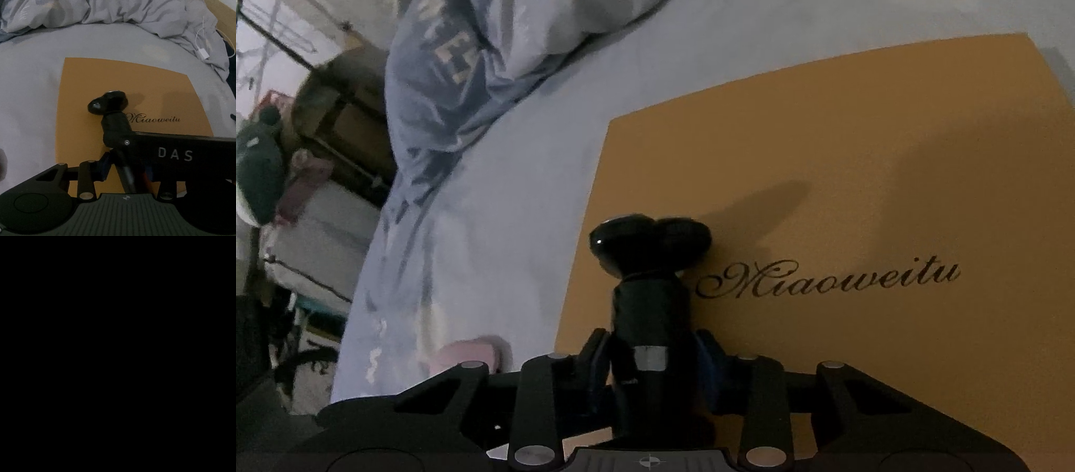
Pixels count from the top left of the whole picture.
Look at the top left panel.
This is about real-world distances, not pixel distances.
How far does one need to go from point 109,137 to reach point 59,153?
0.204 feet

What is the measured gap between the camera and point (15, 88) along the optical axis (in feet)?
0.69

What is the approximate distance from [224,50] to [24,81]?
33.49 inches

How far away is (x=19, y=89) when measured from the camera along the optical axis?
212 millimetres

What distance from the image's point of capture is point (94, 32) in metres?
0.36

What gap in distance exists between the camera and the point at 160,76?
0.26 metres

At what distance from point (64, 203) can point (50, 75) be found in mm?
257

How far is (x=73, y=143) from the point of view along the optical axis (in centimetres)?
15.1

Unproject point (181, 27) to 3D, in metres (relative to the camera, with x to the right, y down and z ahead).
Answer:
(0.264, -0.395, 0.441)

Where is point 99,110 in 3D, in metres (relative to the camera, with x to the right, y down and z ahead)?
(-0.021, -0.009, 0.152)

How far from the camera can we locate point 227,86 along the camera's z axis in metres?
0.47

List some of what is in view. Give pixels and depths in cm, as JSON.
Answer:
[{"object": "orange box", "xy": [156, 87], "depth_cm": 23.4}, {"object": "black selfie stick", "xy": [113, 112], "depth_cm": 15.2}, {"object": "rumpled duvet", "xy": [104, 12], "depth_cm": 37.8}]

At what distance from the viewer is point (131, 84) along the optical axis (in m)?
0.22

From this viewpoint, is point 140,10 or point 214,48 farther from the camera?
point 214,48

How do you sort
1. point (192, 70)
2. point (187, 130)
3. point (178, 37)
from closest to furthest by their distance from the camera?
point (187, 130), point (192, 70), point (178, 37)

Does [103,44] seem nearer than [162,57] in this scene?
Yes

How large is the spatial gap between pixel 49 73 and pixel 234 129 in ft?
1.83

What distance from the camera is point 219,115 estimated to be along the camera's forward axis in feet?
1.11
